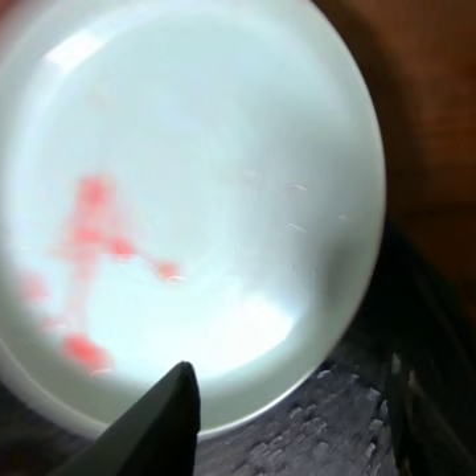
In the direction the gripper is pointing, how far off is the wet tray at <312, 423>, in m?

Close to 0.040 metres.

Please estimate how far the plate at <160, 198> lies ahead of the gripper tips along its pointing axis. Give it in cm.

9.2 centimetres.

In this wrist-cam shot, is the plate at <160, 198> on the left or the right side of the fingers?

Left, no doubt.

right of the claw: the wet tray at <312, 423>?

Yes.

